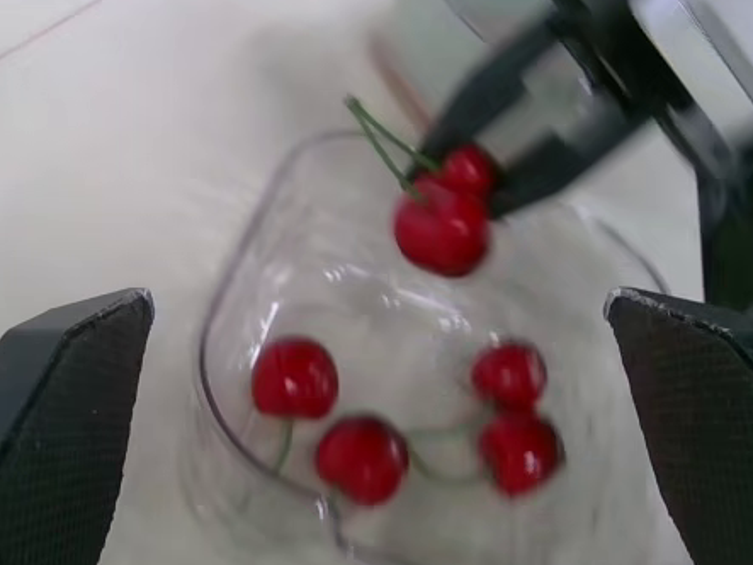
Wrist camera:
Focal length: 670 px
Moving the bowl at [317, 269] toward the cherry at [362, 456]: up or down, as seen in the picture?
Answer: Down.
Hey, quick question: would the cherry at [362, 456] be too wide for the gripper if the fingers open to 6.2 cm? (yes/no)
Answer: No.
